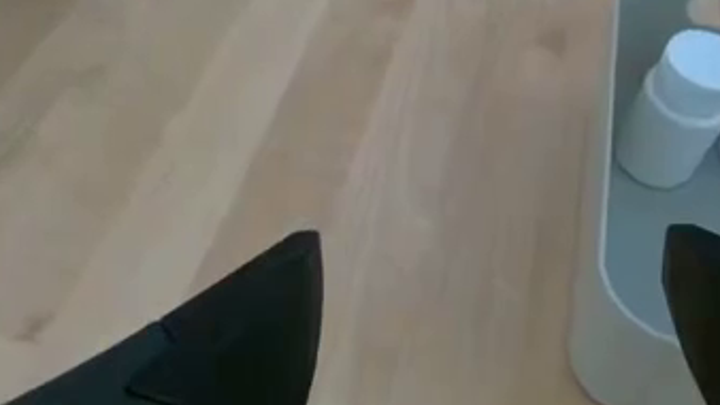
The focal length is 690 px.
To aim the TCP right at the basket near (x=633, y=269), is that up or down in the image? -> down
left/right distance from the fingertips to the basket near (x=633, y=269)
(in millimeters) Leave out the unit. Use signs: + is right. -> 82
Let me know the depth of the basket near (x=633, y=269). (in millimeters) Leave out the unit. -> 306
